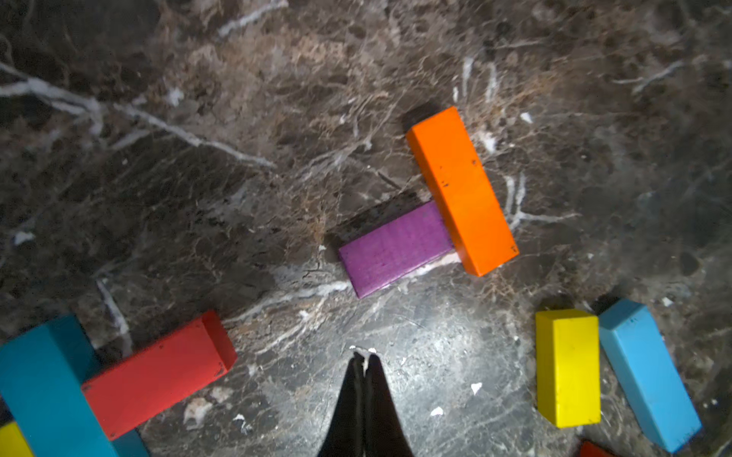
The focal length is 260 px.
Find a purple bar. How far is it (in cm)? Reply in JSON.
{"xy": [393, 246], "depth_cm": 13.9}
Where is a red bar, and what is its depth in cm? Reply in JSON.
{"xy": [159, 374], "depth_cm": 12.4}
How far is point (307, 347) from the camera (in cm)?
14.7
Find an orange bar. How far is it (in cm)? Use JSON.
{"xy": [462, 189], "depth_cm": 14.4}
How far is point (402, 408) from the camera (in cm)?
15.4
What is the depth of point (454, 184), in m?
0.144
